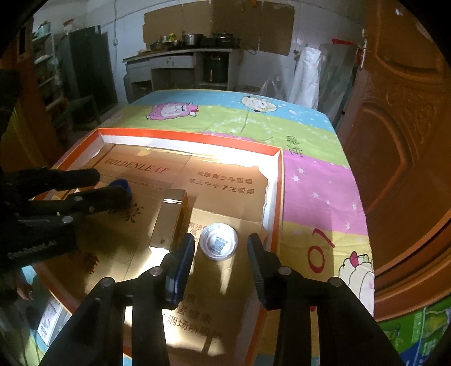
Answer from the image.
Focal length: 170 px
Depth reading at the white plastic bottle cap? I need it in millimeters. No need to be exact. 134 mm
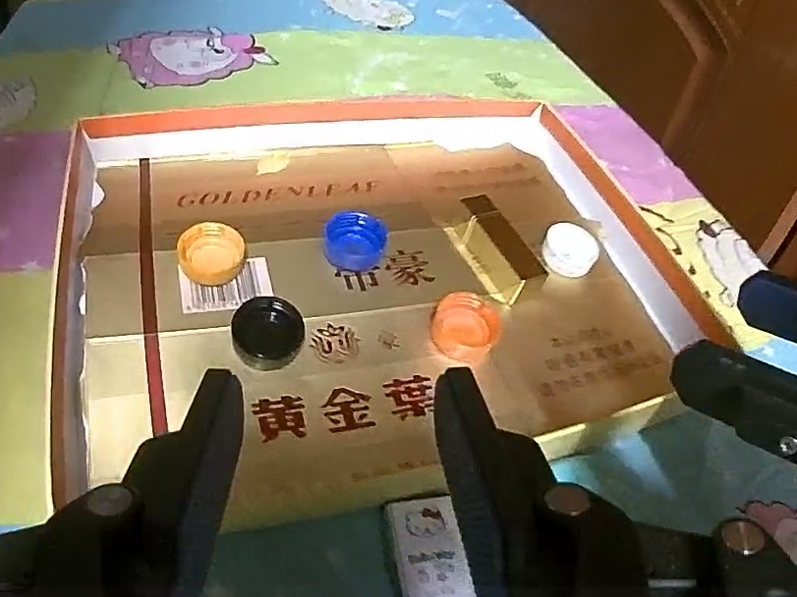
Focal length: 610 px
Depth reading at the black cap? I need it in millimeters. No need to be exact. 242 mm
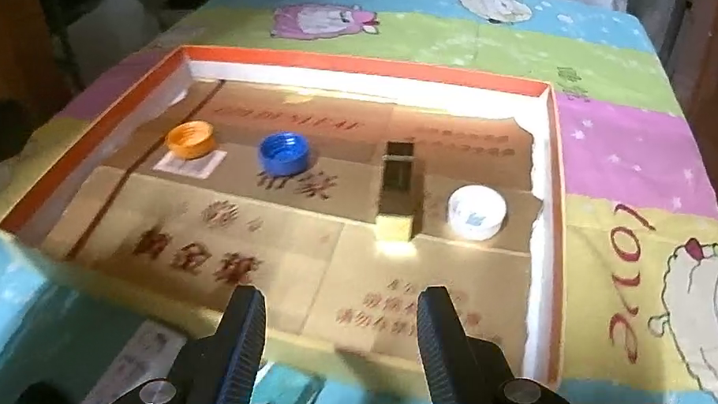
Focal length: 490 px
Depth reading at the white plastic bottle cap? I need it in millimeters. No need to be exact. 250 mm
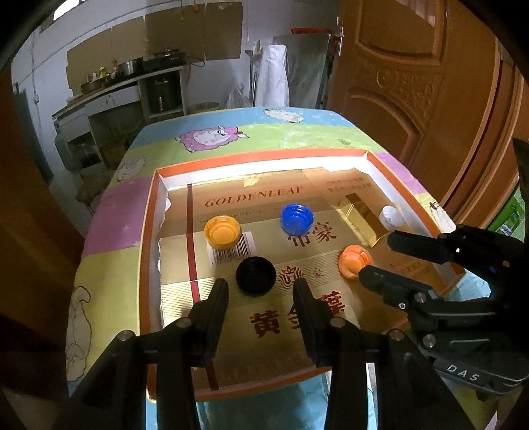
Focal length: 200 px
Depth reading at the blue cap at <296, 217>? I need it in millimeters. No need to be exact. 185 mm
